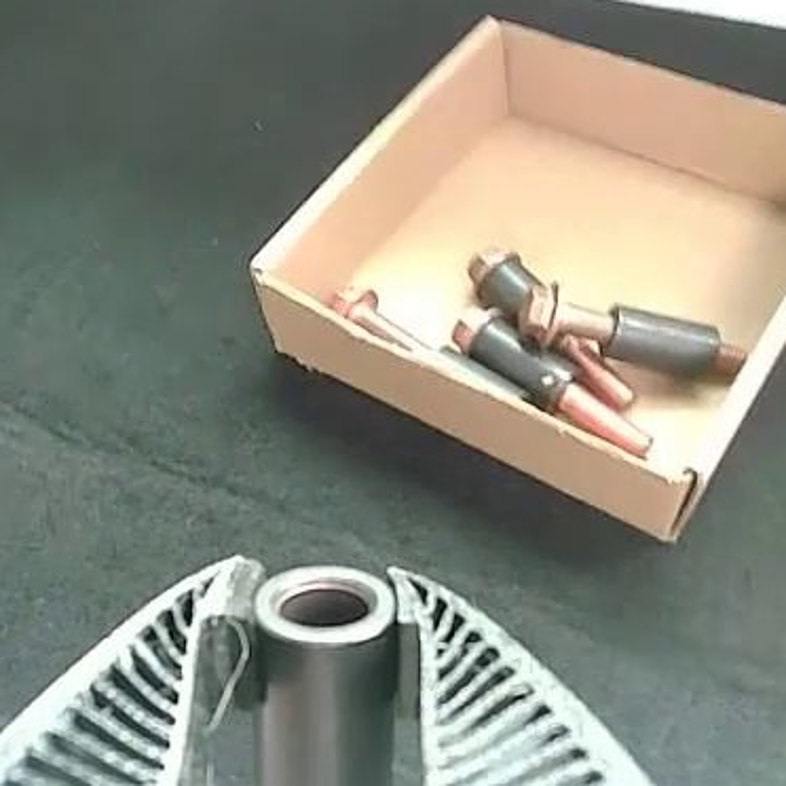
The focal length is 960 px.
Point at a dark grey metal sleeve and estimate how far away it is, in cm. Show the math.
Location: (322, 730)
Endpoints: (258, 718), (394, 718)
Apparent size = 394 - 258 = 136 px
True size: about 1.8 cm
Distance = focal length * true size / apparent size = 960 * 1.8 / 136 = 12.7 cm
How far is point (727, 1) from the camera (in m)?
0.45
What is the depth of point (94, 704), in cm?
10.0
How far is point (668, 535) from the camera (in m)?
0.29
